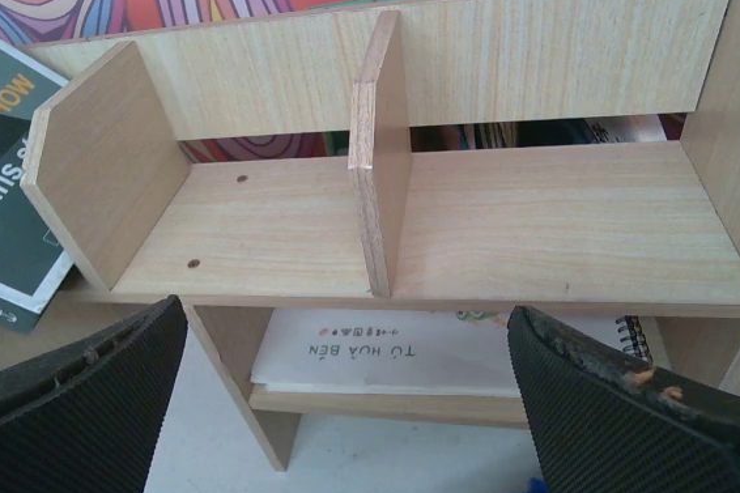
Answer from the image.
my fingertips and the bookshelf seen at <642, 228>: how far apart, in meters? 0.225
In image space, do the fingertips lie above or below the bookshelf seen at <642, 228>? Below.
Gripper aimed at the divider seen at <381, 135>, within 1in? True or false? False.
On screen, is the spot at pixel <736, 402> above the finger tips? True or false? False.
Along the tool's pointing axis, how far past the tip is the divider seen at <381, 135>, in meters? 0.125
